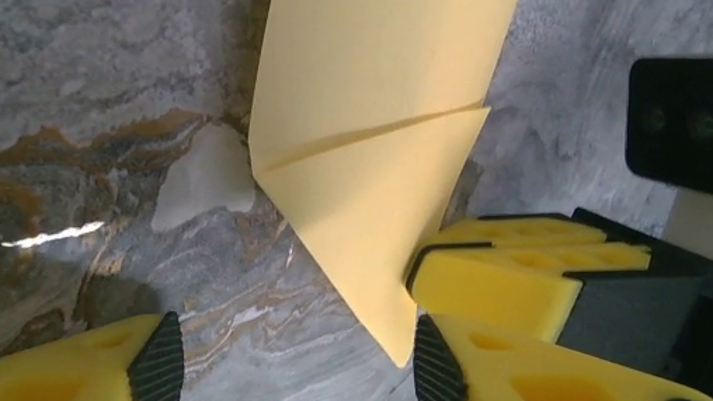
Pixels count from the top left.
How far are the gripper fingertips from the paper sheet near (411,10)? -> 6.7 centimeters
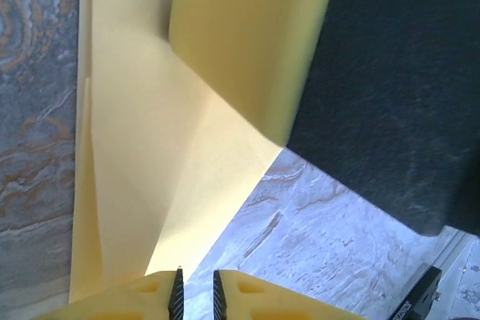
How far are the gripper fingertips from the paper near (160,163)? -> 3.4 centimeters
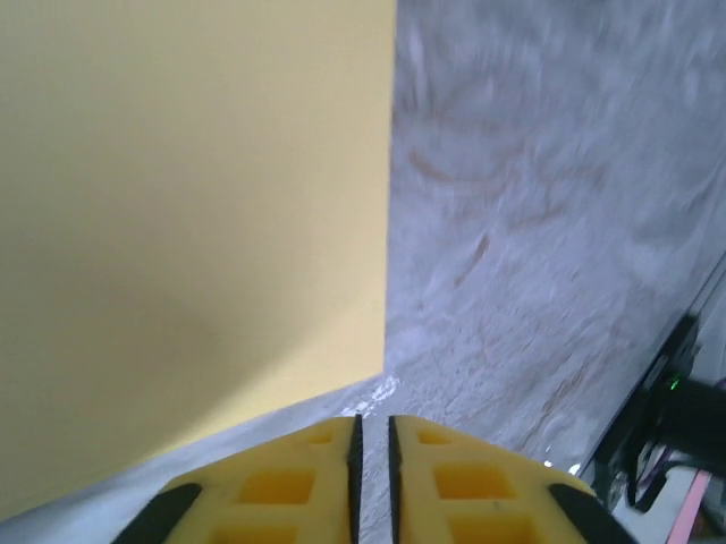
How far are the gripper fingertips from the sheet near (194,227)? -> 5.7 centimeters
